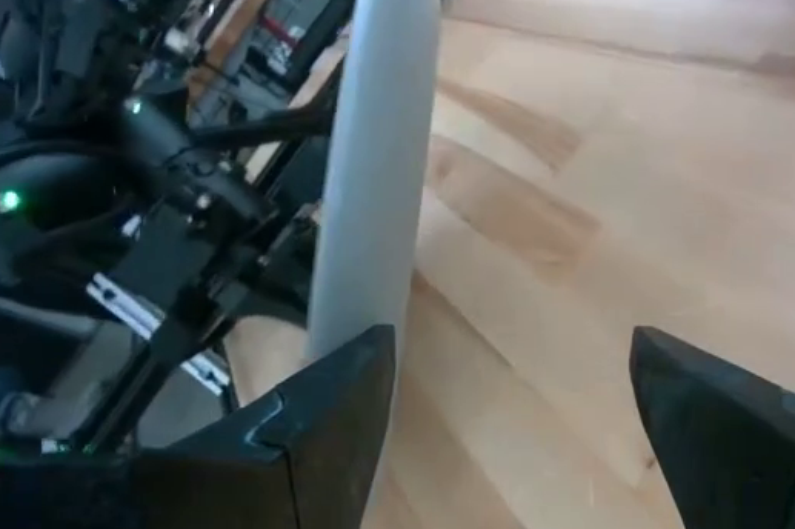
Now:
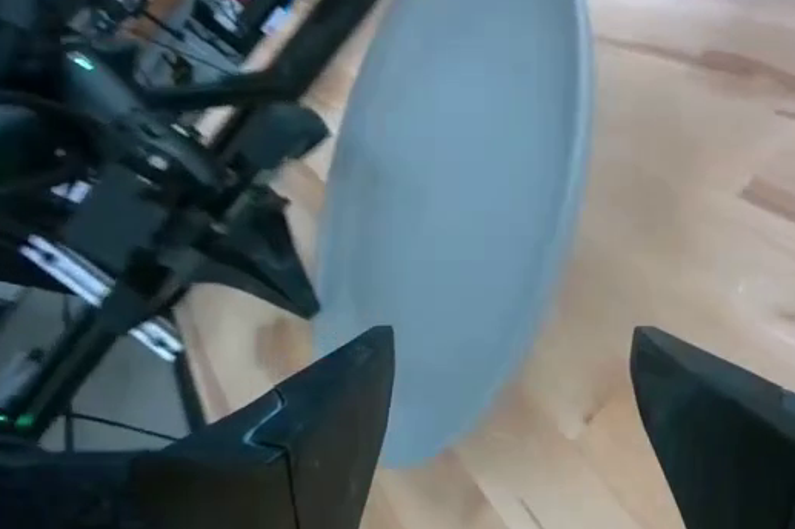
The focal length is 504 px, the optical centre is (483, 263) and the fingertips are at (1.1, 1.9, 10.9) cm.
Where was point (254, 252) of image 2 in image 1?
[297, 284]
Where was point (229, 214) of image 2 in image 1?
[273, 247]
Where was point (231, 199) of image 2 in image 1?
[276, 232]
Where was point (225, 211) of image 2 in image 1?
[270, 245]
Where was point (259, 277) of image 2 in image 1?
[301, 309]
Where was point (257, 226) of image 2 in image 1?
[299, 258]
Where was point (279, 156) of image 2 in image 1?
[318, 188]
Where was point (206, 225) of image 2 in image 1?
[252, 259]
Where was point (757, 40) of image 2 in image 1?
out of view
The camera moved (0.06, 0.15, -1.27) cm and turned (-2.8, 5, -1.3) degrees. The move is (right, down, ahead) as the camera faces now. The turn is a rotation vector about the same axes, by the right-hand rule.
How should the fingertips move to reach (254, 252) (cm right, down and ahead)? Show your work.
Same point in image 1: (297, 284)
Lens distortion: small, but the shift is too small to rely on once the turn is undone
Depth ≈ 30.3 cm
Right of the camera = (x - centre x) * depth / focal length = (254 - 483) * 30.3 / 504 = -13.8 cm
Down from the camera = (y - centre y) * depth / focal length = (252 - 263) * 30.3 / 504 = -0.7 cm
From the fingertips = (right, down, depth) - fingertips = (-13.8, -0.7, 30.3) - (1.1, 1.9, 10.9) = (-14.9, -2.6, 19.4) cm
If I closed now, would that point be between the fingertips? no
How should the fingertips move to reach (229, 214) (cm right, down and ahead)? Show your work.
Same point in image 1: (273, 247)
Lens distortion: small
With the camera's turn undone = (273, 247) rotated by (2.8, -5, 1.3) degrees = (219, 216)
Disparity in x = 219 - 229 = -10 px
Pixels from centre = 219 - 483 = -264 px
Depth = (focal length * move right - pixels from centre * move ahead) / disparity = (504 * 0.06 - (-264) * (-1.27)) / (-10) = (30.24 - 335.28) / (-10) = -305.04 / (-10) = 30.5 cm
Right of the camera = (x - centre x) * depth / focal length = (229 - 483) * 30.5 / 504 = -15.4 cm
Down from the camera = (y - centre y) * depth / focal length = (214 - 263) * 30.5 / 504 = -3.0 cm
From the fingertips = (right, down, depth) - fingertips = (-15.4, -3.0, 30.5) - (1.1, 1.9, 10.9) = (-16.5, -4.9, 19.6) cm
If I closed now, would that point be between the fingertips? no
